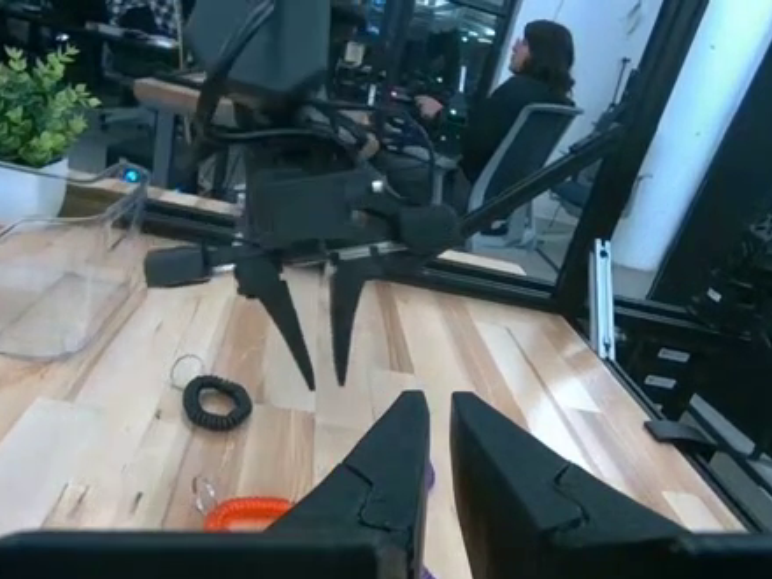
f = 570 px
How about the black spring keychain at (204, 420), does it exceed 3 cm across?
Yes.

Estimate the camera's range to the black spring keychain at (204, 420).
36 cm.

